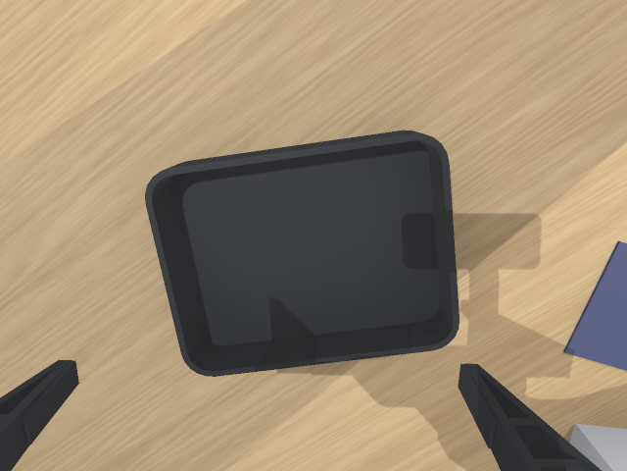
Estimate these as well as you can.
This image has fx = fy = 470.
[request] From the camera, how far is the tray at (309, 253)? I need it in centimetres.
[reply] 26.7 centimetres.
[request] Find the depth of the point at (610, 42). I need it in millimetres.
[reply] 239 millimetres.
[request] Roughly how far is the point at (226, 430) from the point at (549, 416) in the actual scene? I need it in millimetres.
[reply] 203 millimetres.
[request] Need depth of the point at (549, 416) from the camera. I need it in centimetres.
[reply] 29.7 centimetres.
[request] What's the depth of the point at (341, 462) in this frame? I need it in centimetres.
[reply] 30.8 centimetres.
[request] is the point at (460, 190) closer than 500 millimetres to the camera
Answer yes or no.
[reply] Yes.
